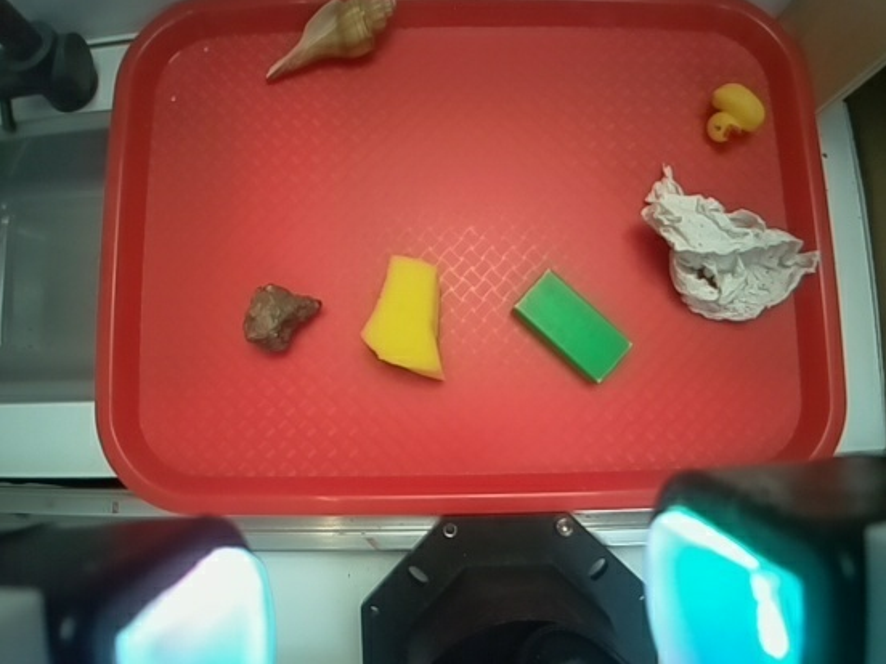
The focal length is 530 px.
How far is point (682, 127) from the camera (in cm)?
30.3
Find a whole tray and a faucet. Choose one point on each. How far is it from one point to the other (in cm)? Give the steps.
Whole tray: pixel (458, 454), depth ≈ 28.7 cm
Faucet: pixel (31, 60), depth ≈ 27.3 cm
Gap in the image plane ≈ 33.3 cm
Depth gap = 28.7 − 27.3 = 1.4 cm
Distance = √(gap in the image plane² + depth gap²) = √(33.3² + 1.4²) = 33.3 cm
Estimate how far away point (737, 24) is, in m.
0.301
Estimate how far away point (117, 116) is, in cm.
29.0
